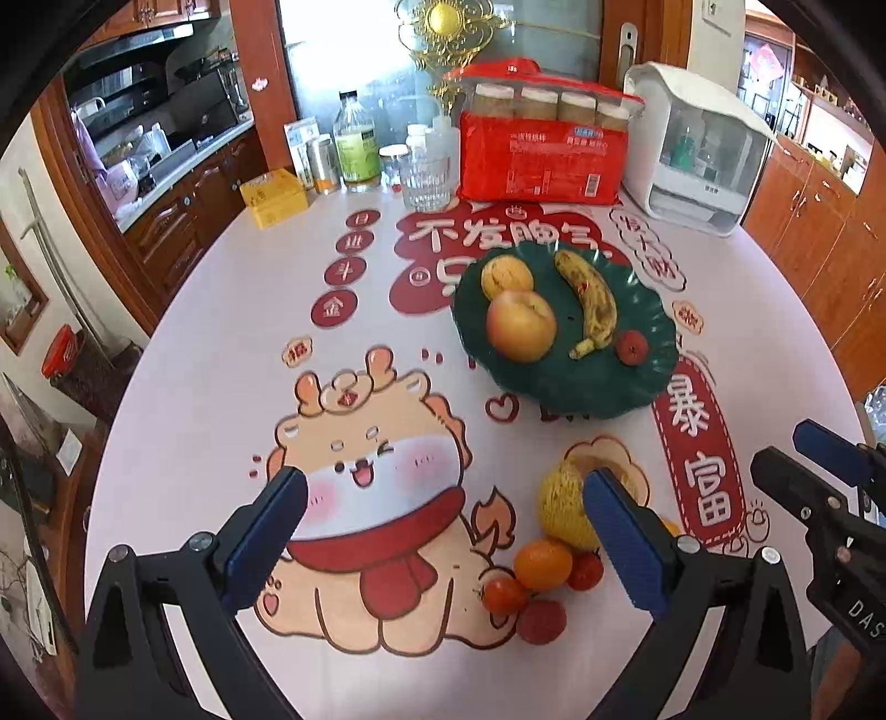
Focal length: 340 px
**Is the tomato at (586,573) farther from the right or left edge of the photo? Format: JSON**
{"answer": "left"}

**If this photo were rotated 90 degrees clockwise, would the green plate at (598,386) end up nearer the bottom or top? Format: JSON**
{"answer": "bottom"}

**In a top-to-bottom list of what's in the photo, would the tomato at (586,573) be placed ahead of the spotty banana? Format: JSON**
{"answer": "no"}

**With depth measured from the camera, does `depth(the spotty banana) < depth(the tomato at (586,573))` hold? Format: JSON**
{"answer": "no"}

